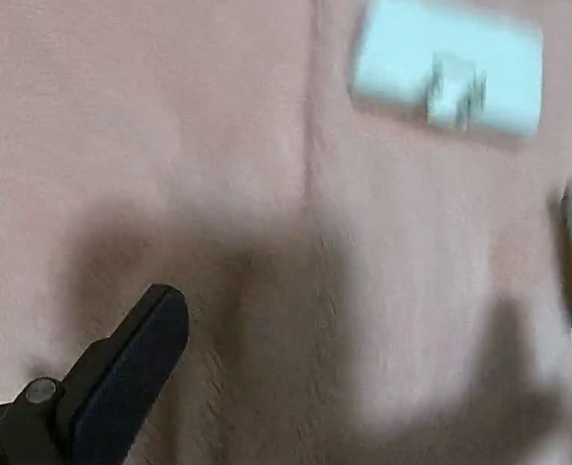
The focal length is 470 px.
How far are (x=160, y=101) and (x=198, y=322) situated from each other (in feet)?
0.257

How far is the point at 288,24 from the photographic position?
167 mm

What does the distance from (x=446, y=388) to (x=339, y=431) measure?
0.037 m

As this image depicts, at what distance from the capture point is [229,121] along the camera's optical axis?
160 millimetres

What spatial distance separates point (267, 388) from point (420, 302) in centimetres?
5.6

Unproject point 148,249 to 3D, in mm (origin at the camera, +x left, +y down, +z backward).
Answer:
(46, 7, -153)

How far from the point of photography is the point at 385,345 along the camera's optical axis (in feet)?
0.470

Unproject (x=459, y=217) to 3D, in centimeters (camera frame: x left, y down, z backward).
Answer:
(-5.7, -0.4, -14.9)

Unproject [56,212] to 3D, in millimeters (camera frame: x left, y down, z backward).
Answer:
(85, -4, -158)

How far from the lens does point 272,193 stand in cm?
15.4

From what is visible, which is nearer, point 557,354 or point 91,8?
point 557,354

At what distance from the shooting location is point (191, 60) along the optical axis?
166 mm

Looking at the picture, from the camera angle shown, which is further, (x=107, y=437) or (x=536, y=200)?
(x=536, y=200)

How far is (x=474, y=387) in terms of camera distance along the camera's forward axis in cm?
13.8

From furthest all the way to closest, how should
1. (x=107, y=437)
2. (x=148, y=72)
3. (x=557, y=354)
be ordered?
(x=148, y=72), (x=557, y=354), (x=107, y=437)

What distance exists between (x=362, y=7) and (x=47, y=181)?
0.140 meters

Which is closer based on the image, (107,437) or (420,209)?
(107,437)

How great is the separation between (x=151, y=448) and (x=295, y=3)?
17.1 centimetres

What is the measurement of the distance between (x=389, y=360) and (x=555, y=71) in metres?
0.129

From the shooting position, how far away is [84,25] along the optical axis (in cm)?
17.3

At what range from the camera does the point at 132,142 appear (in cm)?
16.1

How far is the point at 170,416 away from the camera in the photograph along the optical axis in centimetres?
14.4

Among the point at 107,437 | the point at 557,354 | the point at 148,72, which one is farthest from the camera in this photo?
the point at 148,72
